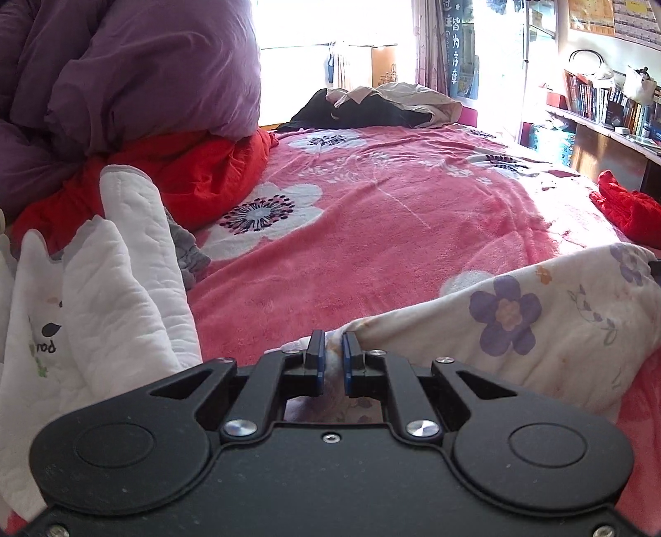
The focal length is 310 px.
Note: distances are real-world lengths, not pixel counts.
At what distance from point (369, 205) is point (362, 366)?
35.2 centimetres

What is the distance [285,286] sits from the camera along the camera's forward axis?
0.994ft

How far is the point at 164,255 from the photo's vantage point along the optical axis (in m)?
0.244

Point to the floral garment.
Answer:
(516, 326)

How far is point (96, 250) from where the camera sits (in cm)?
19.7

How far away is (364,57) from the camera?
9.669 ft

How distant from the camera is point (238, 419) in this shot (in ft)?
0.205

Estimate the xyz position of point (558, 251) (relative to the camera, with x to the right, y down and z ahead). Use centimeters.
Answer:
(30.8, -2.0, 33.3)

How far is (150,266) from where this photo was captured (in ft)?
0.747

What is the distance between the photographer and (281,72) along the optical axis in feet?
9.271

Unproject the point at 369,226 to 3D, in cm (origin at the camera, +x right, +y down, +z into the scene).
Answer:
(4.8, -5.1, 38.9)

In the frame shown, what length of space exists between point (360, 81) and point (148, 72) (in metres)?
3.437

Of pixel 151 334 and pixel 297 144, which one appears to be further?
pixel 297 144

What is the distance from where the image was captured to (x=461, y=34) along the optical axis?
5.123 ft

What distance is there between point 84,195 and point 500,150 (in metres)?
0.956

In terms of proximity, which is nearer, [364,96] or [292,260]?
[292,260]

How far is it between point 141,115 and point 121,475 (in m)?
0.464

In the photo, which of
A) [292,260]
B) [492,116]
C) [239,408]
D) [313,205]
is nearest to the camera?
[239,408]
